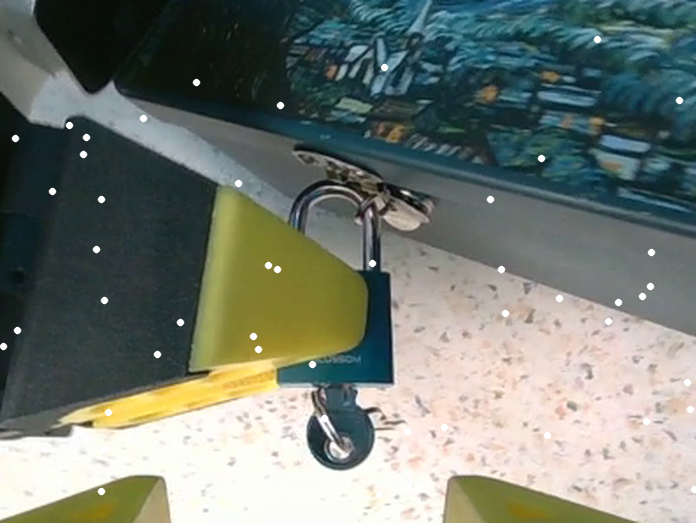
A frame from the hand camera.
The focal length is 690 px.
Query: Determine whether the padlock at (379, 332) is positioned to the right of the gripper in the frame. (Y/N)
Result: Y
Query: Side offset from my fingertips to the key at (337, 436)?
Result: 7 mm to the right
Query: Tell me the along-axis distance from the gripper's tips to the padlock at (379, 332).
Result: 52 mm
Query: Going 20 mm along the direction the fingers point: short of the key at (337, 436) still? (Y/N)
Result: Y
